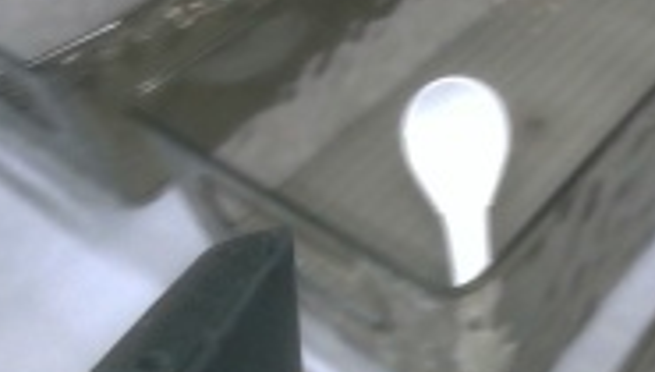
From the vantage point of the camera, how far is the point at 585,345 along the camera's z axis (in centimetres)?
24.9

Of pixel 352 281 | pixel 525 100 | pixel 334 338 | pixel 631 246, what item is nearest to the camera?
pixel 352 281

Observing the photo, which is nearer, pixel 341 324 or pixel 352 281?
pixel 352 281

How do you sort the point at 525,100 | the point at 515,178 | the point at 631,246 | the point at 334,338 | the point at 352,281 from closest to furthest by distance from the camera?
the point at 352,281, the point at 631,246, the point at 334,338, the point at 515,178, the point at 525,100

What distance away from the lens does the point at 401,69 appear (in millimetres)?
371

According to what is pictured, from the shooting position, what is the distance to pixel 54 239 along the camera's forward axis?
0.36 m

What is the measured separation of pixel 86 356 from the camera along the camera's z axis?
30.7 cm

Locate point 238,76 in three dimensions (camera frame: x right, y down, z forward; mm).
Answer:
(-32, -42, 309)

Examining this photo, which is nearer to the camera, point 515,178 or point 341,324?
point 341,324

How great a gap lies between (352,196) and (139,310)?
95 millimetres

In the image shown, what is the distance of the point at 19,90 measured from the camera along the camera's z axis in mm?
348

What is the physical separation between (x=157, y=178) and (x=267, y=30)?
0.09m

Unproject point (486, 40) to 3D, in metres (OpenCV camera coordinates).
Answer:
(0.080, -0.073, 0.381)

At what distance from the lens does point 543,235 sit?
20.1 cm

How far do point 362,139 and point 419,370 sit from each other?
138mm

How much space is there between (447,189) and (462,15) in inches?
4.98

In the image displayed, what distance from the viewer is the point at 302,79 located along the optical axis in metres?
0.33

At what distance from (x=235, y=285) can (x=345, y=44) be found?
26.8 centimetres

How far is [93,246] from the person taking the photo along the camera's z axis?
350 millimetres

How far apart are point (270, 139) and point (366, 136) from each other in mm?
45

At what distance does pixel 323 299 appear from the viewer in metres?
0.26

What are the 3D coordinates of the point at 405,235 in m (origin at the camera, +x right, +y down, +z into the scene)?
(0.032, 0.020, 0.305)

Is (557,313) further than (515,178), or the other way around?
(515,178)
